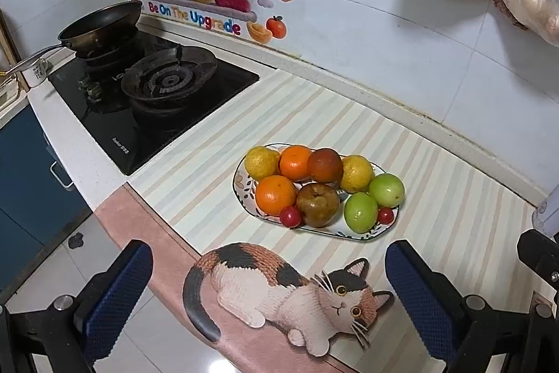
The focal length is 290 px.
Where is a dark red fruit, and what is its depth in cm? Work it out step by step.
Location: (325, 165)
Edges: (306, 161), (343, 170)
Span in the image = sqrt((343 - 306)^2 + (170 - 161)^2) = 38 px
True span: about 5.7 cm
Depth = focal length * true span / span in the image = 290 * 5.7 / 38 = 43.5 cm
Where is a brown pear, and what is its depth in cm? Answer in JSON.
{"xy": [318, 204], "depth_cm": 39.1}
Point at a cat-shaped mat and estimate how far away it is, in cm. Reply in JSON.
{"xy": [289, 291], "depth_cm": 37.5}
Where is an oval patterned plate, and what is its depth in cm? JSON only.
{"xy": [242, 200], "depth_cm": 44.6}
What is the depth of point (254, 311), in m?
0.356
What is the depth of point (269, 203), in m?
0.416
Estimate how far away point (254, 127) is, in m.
0.589
